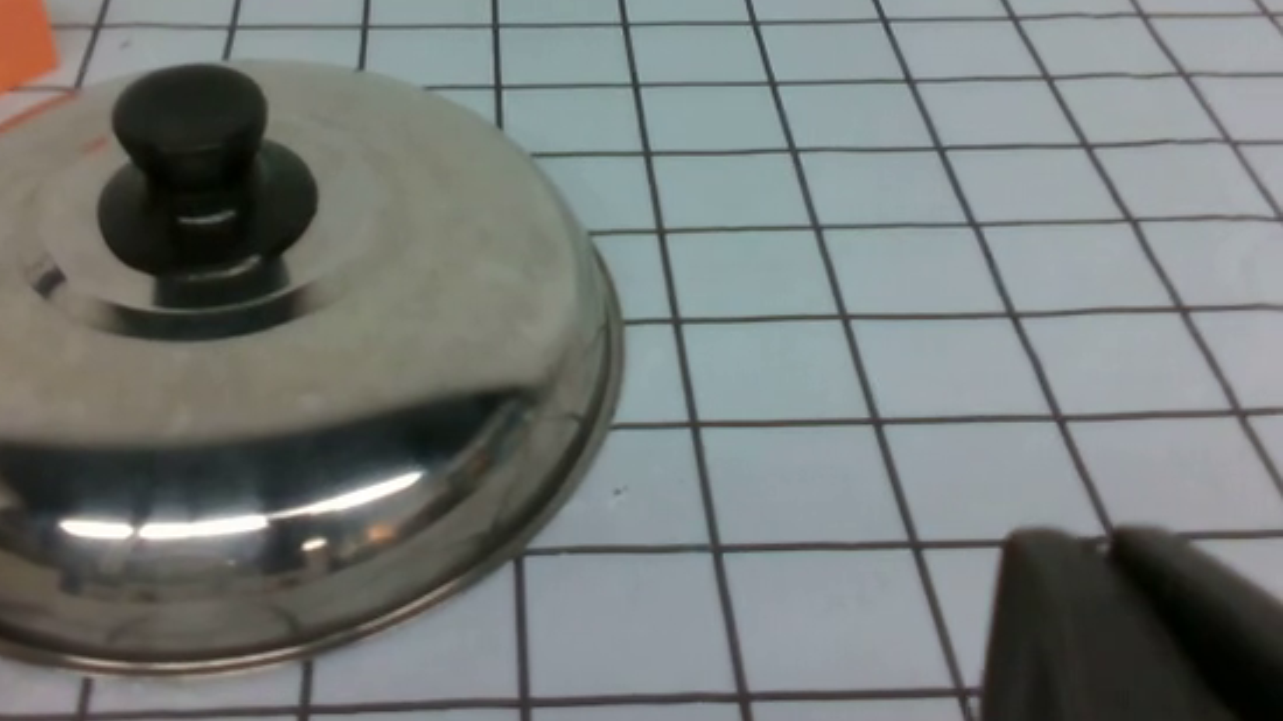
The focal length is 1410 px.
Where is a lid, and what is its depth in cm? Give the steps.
Position in the image: (376, 339)
Endpoints: (218, 66), (218, 668)
Span in pixels = 668 - 66 = 602 px
Real span ≈ 14.8 cm
Distance = focal length × real span / span in pixels = 1410 × 14.8 / 602 = 34.7 cm
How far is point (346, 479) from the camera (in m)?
0.321
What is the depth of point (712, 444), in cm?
38.6
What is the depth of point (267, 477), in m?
0.316
